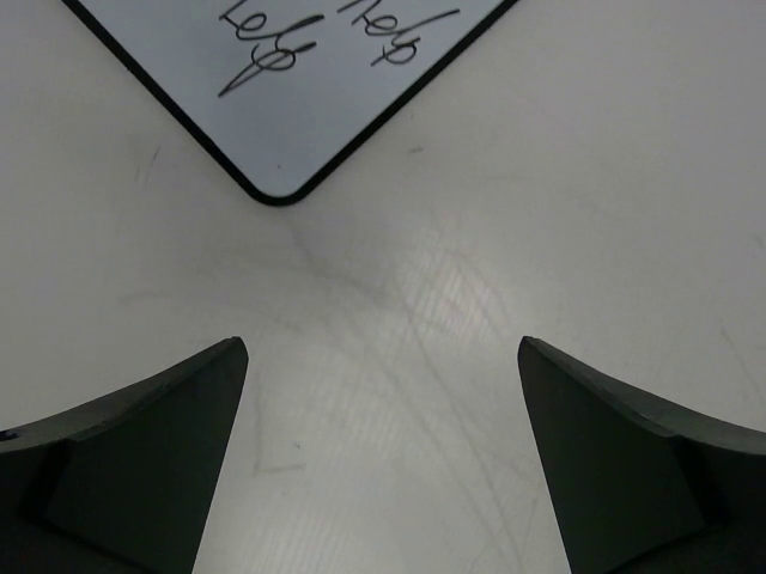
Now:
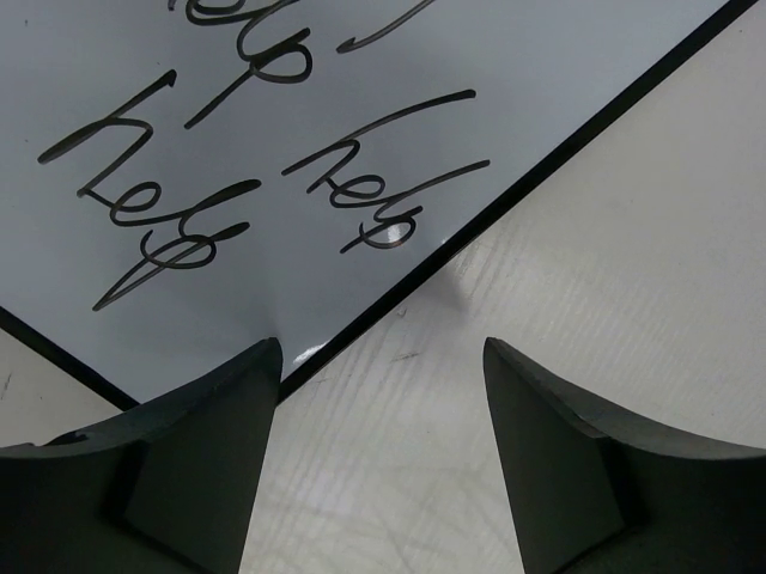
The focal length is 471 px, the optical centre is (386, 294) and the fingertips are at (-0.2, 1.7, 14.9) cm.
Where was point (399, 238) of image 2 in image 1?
[406, 58]
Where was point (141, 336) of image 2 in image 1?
[246, 117]
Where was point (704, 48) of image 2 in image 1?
out of view
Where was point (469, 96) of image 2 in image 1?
out of view
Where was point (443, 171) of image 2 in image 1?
[432, 14]
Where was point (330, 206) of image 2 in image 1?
[365, 34]
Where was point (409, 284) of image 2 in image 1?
[412, 91]
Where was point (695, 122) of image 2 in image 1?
out of view
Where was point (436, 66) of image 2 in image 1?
out of view
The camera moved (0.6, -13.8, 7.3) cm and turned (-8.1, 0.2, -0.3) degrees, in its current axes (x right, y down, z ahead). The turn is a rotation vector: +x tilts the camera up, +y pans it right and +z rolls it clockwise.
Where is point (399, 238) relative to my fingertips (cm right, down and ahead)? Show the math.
Same point in image 1: (406, 58)
Lens distortion: small
With the camera's turn undone = (406, 58) rotated by (8.1, -0.2, 0.3) degrees = (408, -32)
Shift in y = -32 − 238 = -270 px
Pixels from centre = -32 − 294 = -326 px
Depth = (focal length × move down − pixels from centre × move ahead) / shift = (471 × (-13.8) − (-326) × 7.3) / (-270) = (-6499.8 − (-2379.8)) / (-270) = -4120 / (-270) = 15.3 cm
Right of the camera = (x − centre x) × depth / focal length = (399 − 386) × 15.3 / 471 = 0.4 cm
Down from the camera = (y − centre y) × depth / focal length = (238 − 294) × 15.3 / 471 = -1.8 cm
From the fingertips = (right, down, depth) − fingertips = (0.4, -1.8, 15.3) − (-0.2, 1.7, 14.9) = (0.6, -3.5, 0.4) cm
Would the fingertips close on that exact spot? no
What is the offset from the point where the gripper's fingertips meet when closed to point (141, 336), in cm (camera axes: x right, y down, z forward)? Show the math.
Same point in image 1: (246, 117)
Lens distortion: small
With the camera's turn undone = (246, 117) rotated by (8.1, -0.2, 0.3) degrees = (236, 35)
Shift in y = 35 − 336 = -301 px
Pixels from centre = 35 − 294 = -259 px
Depth = (focal length × move down − pixels from centre × move ahead) / shift = (471 × (-13.8) − (-259) × 7.3) / (-301) = (-6499.8 − (-1890.7)) / (-301) = -4609.1 / (-301) = 15.3 cm
Right of the camera = (x − centre x) × depth / focal length = (141 − 386) × 15.3 / 471 = -8.0 cm
Down from the camera = (y − centre y) × depth / focal length = (336 − 294) × 15.3 / 471 = 1.4 cm
From the fingertips = (right, down, depth) − fingertips = (-8.0, 1.4, 15.3) − (-0.2, 1.7, 14.9) = (-7.8, -0.3, 0.4) cm
Would the fingertips close on that exact spot? no
